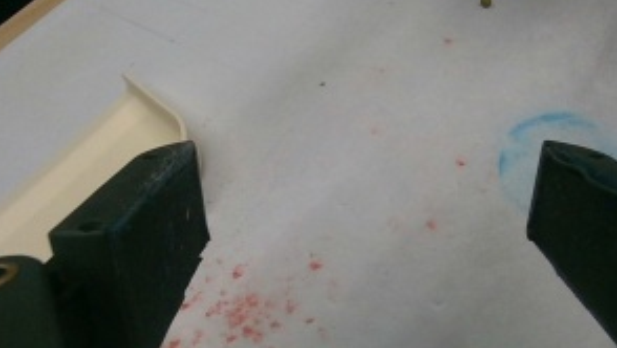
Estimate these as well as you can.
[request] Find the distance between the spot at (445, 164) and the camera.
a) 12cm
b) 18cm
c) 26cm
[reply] b)
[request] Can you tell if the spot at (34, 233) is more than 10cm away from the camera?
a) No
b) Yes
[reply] b)
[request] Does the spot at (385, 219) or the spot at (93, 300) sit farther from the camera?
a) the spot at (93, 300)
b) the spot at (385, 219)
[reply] b)
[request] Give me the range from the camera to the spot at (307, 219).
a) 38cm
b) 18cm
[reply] b)
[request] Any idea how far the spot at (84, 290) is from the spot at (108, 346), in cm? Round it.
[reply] 1cm
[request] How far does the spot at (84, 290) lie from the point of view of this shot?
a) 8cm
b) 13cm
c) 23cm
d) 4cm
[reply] a)
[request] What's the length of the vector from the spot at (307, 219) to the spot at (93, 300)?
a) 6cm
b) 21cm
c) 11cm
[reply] c)
